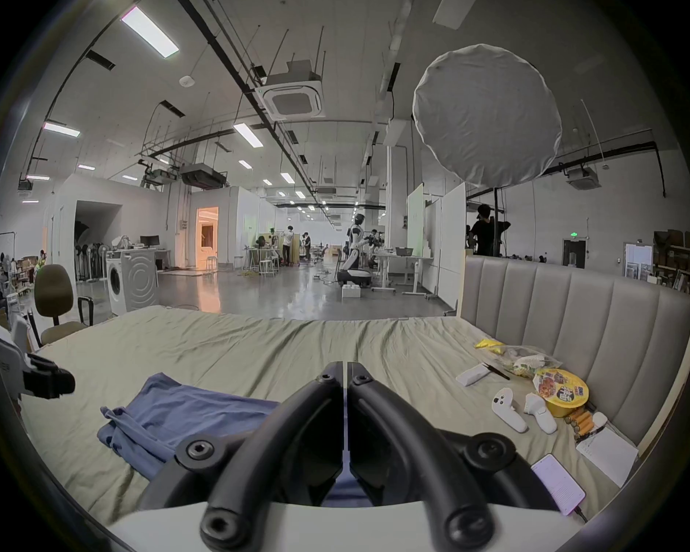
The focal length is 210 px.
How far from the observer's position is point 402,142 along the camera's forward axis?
5.526m

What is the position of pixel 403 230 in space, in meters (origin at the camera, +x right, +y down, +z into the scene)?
(1.701, -1.327, 5.759)

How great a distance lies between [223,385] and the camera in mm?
447

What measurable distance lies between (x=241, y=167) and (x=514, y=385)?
28.727 ft

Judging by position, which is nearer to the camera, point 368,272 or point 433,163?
point 368,272

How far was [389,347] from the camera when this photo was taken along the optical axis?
74.6 cm

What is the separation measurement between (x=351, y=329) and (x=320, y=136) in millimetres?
7220

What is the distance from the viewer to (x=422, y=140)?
0.971 m

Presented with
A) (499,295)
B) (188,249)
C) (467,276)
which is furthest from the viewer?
(188,249)

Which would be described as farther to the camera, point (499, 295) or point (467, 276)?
point (467, 276)

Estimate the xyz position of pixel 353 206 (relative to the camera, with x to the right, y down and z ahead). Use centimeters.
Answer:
(29.3, -243.0, 702.3)

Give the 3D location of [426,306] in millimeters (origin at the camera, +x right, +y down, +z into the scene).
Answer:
(1277, 475, 3089)

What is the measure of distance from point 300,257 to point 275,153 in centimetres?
382.1

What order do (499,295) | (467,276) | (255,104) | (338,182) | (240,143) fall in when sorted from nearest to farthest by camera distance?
(499,295) → (467,276) → (255,104) → (240,143) → (338,182)

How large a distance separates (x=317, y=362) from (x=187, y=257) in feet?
26.372

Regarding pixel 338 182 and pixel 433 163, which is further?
pixel 338 182

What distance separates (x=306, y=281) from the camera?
4993mm

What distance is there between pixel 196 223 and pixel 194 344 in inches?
305.29

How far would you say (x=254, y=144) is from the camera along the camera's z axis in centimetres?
415.4

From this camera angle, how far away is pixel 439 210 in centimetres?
328.1

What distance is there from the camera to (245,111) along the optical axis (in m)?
3.585

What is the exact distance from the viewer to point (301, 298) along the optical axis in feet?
11.637

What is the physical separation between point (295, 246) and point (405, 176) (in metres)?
4.186
